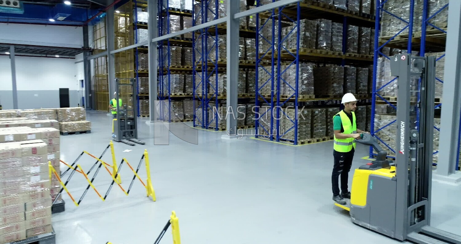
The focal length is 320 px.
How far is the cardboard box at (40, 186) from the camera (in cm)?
372.1
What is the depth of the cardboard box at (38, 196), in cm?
369.3
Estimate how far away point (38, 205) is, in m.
3.715
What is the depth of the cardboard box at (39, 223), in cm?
372.7
